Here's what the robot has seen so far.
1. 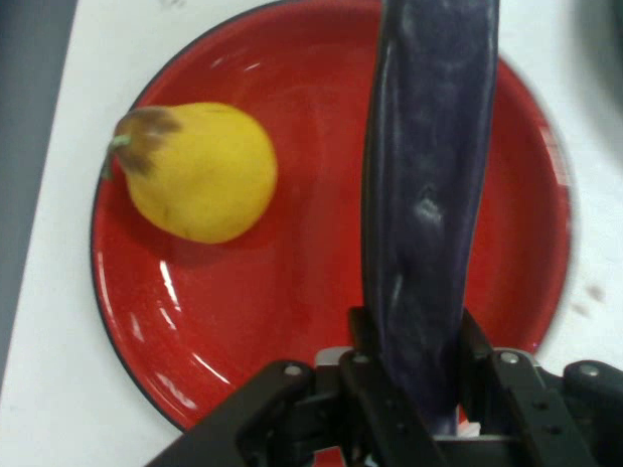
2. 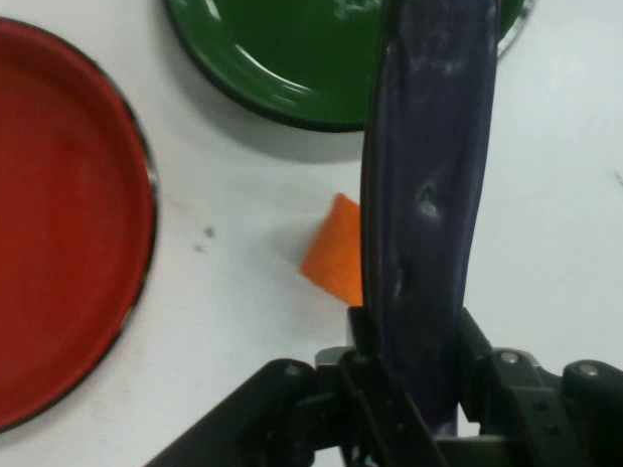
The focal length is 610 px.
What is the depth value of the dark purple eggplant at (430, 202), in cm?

15.9

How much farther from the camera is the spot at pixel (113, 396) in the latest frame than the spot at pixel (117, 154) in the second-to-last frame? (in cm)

7.3

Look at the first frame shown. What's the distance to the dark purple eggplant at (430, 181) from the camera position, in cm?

15.6

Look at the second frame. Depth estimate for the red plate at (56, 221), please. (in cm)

36.0

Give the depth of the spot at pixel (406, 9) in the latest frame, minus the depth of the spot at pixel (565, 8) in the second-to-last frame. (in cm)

-17.2

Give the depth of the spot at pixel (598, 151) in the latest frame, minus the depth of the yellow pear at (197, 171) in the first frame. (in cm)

9.0

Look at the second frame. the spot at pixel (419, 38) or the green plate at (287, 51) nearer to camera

spot at pixel (419, 38)

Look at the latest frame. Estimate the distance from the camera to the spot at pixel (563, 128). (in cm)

37.0

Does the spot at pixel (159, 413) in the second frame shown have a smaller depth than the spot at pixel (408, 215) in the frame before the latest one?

No.

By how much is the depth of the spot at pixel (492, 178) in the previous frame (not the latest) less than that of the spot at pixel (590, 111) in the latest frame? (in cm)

5.8

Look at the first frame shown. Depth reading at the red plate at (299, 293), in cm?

33.5

